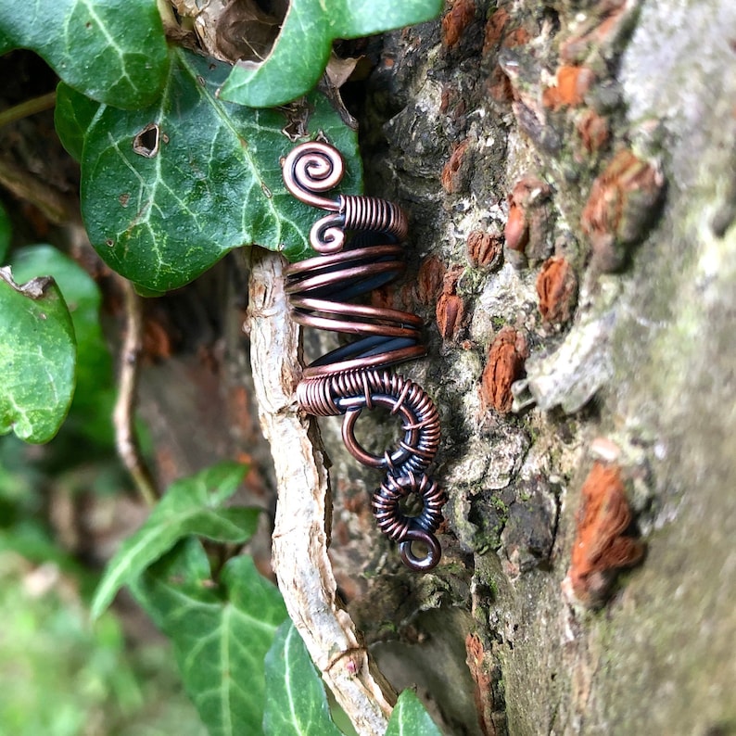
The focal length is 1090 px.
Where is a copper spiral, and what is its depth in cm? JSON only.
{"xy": [372, 349], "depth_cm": 13.6}
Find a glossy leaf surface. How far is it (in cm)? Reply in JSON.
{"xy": [196, 177], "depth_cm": 13.4}
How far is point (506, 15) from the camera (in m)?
0.123
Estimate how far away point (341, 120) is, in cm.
13.2
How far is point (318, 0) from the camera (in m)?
0.120
